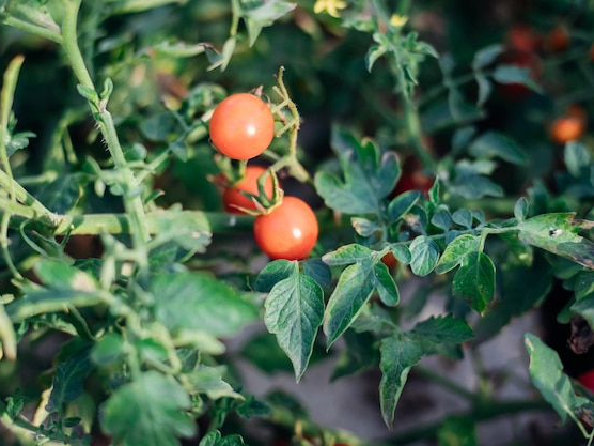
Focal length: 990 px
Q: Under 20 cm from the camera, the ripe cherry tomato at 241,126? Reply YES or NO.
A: NO
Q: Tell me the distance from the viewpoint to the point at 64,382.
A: approx. 40.1 cm
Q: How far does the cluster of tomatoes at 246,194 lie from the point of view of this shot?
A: approx. 42.8 cm
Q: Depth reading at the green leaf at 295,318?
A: approx. 39.5 cm
